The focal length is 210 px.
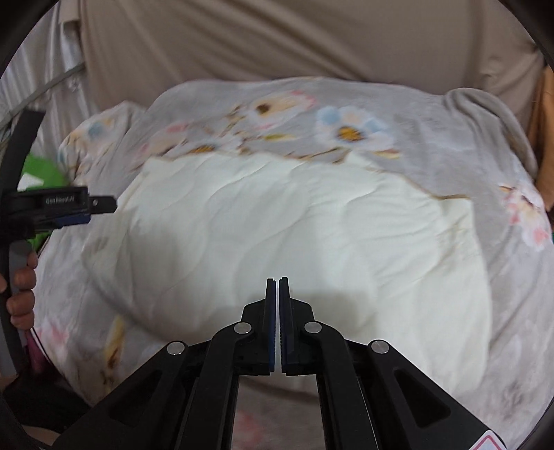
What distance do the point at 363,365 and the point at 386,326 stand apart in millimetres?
83

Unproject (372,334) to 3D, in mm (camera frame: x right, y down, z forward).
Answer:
(64, 69, 126)

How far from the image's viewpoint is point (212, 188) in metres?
0.23

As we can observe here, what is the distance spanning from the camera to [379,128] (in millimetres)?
382

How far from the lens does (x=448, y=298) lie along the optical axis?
0.426 feet

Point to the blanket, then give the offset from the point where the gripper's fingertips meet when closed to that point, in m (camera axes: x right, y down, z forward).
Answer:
(433, 132), offset (0.349, -0.266, 0.225)

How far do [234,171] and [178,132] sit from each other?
0.39 meters

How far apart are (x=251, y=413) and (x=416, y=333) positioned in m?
0.16

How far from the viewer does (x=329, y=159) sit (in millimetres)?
351

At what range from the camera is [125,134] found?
0.59 m

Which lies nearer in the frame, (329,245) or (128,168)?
(329,245)

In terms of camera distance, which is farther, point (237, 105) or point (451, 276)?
point (237, 105)

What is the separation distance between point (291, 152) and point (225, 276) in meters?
0.29

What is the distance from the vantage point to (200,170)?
0.27 m

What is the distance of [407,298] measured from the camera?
0.14 metres

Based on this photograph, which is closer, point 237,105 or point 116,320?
point 116,320

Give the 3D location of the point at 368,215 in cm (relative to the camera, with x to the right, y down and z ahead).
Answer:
(8.4, -1.6, 18.9)

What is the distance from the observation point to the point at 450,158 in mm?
316
